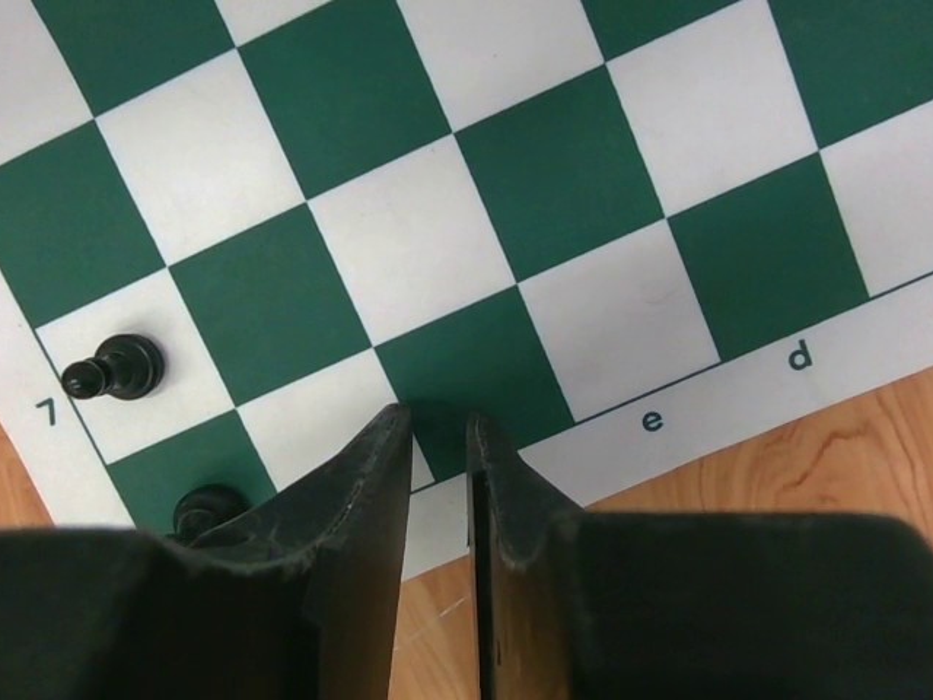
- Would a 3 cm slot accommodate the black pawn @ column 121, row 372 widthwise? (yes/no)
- Yes.
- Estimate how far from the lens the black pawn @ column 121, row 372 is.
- The depth is 14.3 cm.
